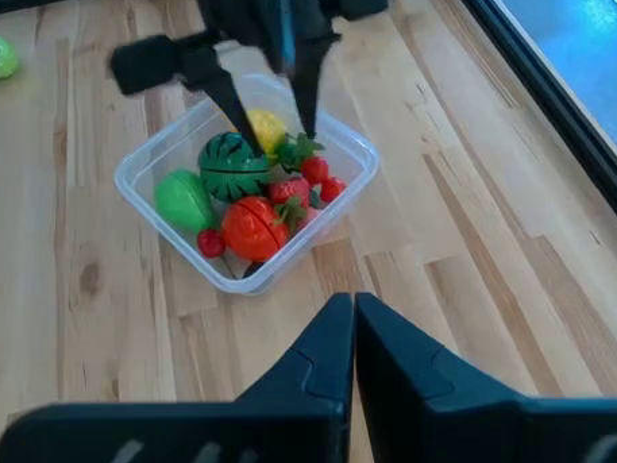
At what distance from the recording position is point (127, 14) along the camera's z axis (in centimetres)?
56.7

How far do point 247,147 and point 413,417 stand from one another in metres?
0.329

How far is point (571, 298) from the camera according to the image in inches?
14.19

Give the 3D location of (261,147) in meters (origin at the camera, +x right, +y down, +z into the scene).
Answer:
(-0.039, -0.070, 0.372)

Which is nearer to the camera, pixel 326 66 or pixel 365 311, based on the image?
pixel 365 311

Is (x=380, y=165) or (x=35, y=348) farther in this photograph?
(x=380, y=165)

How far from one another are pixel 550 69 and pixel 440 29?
13.3 cm

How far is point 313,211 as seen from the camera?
38.3cm

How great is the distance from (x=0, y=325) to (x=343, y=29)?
1.542 ft

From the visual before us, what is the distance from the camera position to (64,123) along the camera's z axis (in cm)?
48.3

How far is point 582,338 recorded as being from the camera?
34.5 cm

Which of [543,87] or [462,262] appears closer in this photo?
[462,262]

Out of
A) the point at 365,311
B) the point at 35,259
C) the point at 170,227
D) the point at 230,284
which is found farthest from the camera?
the point at 35,259

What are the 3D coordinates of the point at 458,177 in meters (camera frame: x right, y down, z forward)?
(0.143, -0.051, 0.422)

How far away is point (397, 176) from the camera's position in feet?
1.399

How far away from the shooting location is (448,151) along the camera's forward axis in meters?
0.436

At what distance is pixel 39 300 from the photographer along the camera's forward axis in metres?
0.385

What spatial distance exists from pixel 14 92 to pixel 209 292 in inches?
14.00

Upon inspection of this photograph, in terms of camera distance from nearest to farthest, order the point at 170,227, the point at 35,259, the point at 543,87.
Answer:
the point at 170,227 < the point at 35,259 < the point at 543,87

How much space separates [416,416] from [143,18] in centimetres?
62.1

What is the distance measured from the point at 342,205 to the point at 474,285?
13.4 centimetres

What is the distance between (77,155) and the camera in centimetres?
46.0

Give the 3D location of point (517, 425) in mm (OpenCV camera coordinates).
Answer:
(18, 16, 37)
